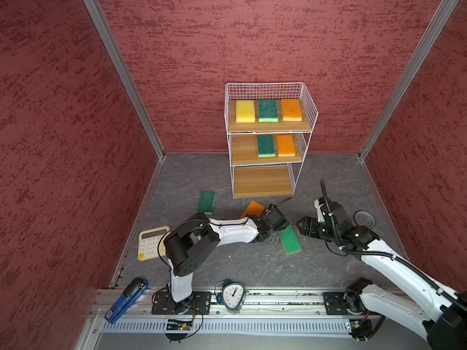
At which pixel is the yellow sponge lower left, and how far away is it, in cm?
(245, 109), 77.9 cm
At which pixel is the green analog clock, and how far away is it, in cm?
(231, 295), 74.1 cm
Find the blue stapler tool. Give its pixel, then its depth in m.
(137, 286), 0.767 m
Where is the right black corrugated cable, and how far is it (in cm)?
(434, 286), 44.0 cm
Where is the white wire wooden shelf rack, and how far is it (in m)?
(270, 126), 0.751 m
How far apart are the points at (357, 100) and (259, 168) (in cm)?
57.9
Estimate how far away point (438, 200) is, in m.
0.763
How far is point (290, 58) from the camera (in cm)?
84.9
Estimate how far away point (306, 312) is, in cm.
74.9
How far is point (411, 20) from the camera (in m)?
0.757
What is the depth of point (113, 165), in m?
0.853
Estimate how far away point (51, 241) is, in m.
0.591
